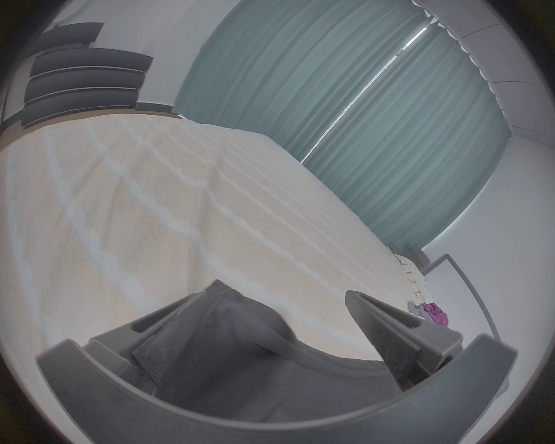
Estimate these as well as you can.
Point (346, 213) is how far from the camera?
Approximately 0.789 m
Point (348, 145) is how far from the camera?
Approximately 1.136 m
Point (303, 88) is how far from the camera?
Approximately 1.020 m
Point (375, 192) is how far from the camera?
Approximately 1.258 m
